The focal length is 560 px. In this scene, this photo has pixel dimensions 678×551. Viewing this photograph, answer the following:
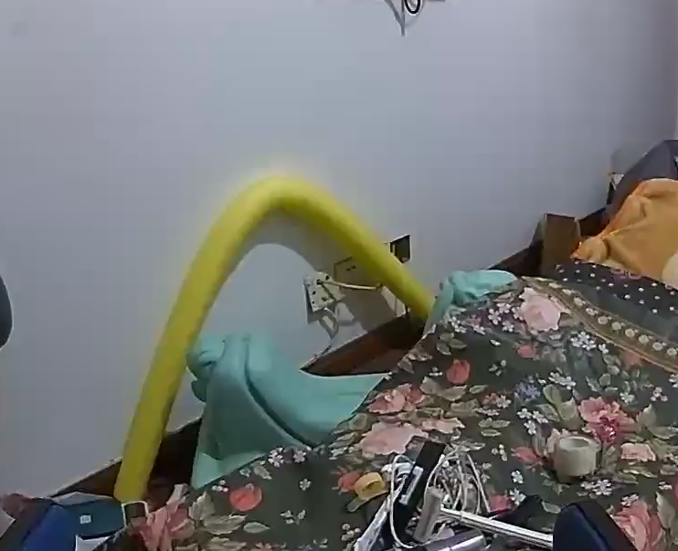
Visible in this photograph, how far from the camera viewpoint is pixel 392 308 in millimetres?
1421

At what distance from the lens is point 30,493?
35.75 inches

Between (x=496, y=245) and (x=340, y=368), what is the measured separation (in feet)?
2.139

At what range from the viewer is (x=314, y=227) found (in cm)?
116.9

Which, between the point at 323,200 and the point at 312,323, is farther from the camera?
the point at 312,323

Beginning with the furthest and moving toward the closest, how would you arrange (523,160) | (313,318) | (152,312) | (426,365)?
1. (523,160)
2. (313,318)
3. (152,312)
4. (426,365)

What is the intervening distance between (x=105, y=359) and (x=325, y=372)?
535 millimetres

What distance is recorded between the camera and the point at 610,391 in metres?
0.527

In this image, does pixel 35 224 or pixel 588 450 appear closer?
pixel 588 450

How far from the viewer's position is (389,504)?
383 mm

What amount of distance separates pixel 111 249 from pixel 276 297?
37.4 centimetres

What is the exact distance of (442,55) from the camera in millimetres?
1274

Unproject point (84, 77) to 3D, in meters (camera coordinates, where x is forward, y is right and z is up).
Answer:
(0.794, -0.394, 0.326)

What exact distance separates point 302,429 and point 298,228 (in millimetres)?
423

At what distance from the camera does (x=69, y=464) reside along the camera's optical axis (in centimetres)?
95.8

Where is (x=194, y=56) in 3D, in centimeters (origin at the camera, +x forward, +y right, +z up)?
(90.2, -24.2, 38.4)

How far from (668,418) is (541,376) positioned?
0.143 m

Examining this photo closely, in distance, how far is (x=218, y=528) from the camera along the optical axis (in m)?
0.395

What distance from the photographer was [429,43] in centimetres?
123.6

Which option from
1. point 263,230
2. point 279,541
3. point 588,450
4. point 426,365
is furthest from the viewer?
point 263,230

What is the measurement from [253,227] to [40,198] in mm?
406

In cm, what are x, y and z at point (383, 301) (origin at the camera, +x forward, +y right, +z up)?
(138.8, 10.9, -6.4)
